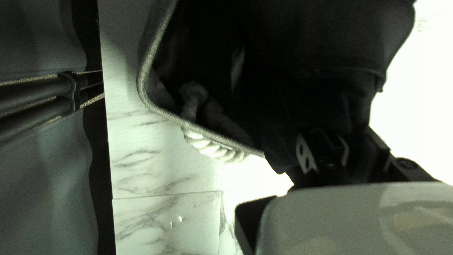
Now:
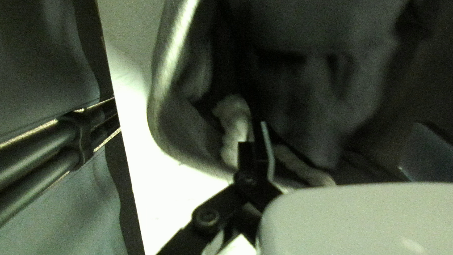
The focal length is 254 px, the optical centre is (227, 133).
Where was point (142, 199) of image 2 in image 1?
[114, 150]
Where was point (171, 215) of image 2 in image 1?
[136, 165]
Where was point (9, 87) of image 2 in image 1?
[36, 42]
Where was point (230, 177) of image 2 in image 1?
[185, 122]
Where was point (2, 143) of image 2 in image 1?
[29, 78]
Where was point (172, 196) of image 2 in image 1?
[138, 149]
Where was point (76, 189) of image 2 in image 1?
[62, 133]
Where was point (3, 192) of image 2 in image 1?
[28, 110]
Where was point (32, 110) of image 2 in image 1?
[47, 61]
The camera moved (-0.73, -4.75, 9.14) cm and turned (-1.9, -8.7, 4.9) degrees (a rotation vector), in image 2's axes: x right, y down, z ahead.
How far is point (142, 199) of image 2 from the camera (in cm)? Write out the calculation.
Match in image 1: (114, 150)
Lens distortion: small
With the camera's turn undone = (114, 150) rotated by (1.9, 8.7, -4.9) degrees = (159, 148)
Parallax in y = 148 - 199 = -51 px
Pixels from centre = 148 - 133 = 15 px
Depth = (focal length * move down - pixels from centre * move ahead) / parallax = (254 * (-4.75) - 15 * 9.14) / (-51) = (-1206.5 - 137.1) / (-51) = -1343.6 / (-51) = 26.3 cm
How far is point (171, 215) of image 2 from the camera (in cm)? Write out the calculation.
Match in image 1: (136, 165)
Lens distortion: small
With the camera's turn undone = (136, 165) rotated by (1.9, 8.7, -4.9) degrees = (180, 161)
Parallax in y = 161 - 215 = -54 px
Pixels from centre = 161 - 133 = 28 px
Depth = (focal length * move down - pixels from centre * move ahead) / parallax = (254 * (-4.75) - 28 * 9.14) / (-54) = (-1206.5 - 255.92) / (-54) = -1462.42 / (-54) = 27.1 cm
